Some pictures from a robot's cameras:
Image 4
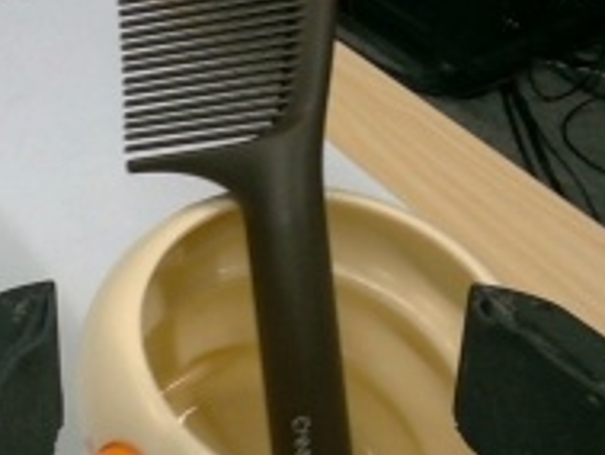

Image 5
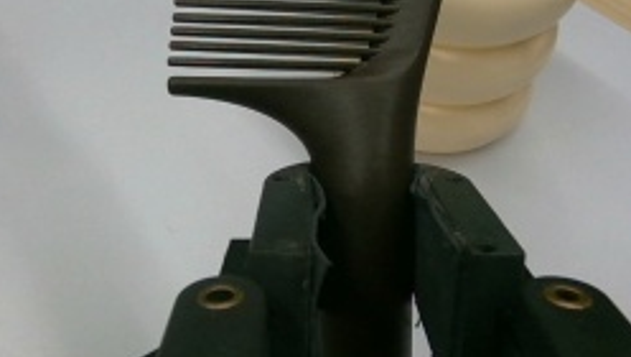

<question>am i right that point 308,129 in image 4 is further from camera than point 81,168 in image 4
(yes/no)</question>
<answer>no</answer>
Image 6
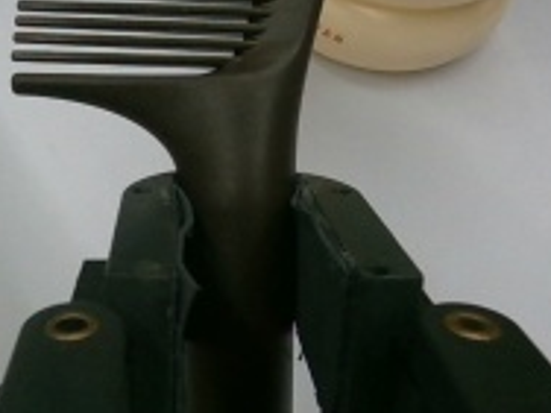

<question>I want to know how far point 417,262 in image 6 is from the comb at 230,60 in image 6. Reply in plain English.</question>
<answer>It's about 14.0 centimetres.</answer>
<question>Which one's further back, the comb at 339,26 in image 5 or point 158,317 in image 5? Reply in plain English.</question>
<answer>Point 158,317 in image 5 is the farther one.</answer>
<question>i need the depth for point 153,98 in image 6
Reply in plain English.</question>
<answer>Point 153,98 in image 6 sits about 9.3 centimetres away.</answer>
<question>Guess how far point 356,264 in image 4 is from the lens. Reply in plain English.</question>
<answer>18.7 centimetres, roughly.</answer>
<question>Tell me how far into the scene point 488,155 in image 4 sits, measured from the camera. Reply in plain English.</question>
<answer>It's about 40.8 centimetres away.</answer>
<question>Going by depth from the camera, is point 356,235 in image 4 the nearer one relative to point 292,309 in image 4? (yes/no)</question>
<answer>no</answer>
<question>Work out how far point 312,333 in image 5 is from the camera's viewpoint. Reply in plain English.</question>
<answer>Its depth is about 7.6 centimetres.</answer>
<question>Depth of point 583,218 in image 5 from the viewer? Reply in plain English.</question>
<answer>About 25.3 centimetres from the camera.</answer>
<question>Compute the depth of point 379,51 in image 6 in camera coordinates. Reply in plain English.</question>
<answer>Roughly 24.0 centimetres from the viewpoint.</answer>
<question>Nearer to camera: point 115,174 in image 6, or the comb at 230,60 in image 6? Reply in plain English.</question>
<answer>The comb at 230,60 in image 6 is in front.</answer>
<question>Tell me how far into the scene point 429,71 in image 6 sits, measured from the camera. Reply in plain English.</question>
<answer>Its depth is about 26.5 centimetres.</answer>
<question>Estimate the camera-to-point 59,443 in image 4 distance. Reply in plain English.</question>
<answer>That's 21.4 centimetres.</answer>
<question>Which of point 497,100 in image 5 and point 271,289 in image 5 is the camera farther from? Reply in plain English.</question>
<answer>My answer is point 497,100 in image 5.</answer>
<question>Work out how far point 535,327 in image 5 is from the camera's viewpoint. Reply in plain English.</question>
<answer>It's roughly 6.5 centimetres from the lens.</answer>
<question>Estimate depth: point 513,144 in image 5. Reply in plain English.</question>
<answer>Point 513,144 in image 5 sits about 28.0 centimetres away.</answer>
